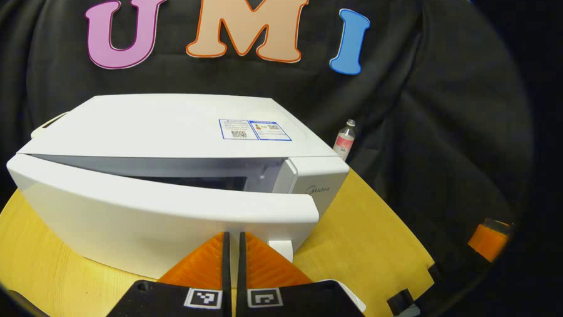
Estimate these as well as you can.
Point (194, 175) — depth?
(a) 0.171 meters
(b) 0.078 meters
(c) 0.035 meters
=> (a)
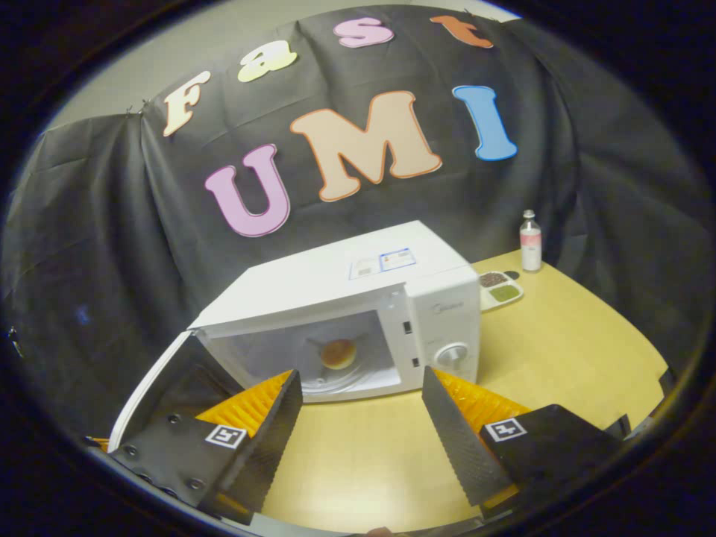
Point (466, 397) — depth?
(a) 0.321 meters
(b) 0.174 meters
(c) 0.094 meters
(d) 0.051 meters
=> (c)
